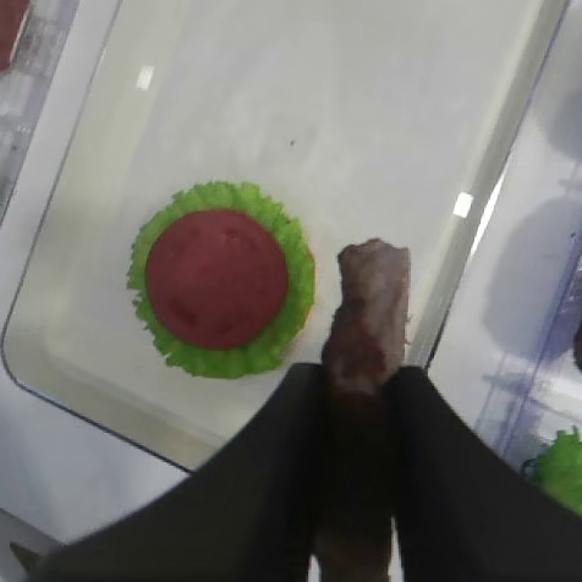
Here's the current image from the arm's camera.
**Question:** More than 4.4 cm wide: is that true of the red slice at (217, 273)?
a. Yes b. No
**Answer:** a. Yes

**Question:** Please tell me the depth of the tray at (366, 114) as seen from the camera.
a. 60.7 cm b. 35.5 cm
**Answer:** b. 35.5 cm

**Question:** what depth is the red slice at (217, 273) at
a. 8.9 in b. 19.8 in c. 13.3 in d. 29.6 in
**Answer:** c. 13.3 in

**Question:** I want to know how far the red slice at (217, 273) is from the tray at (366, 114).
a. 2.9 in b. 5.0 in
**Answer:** b. 5.0 in

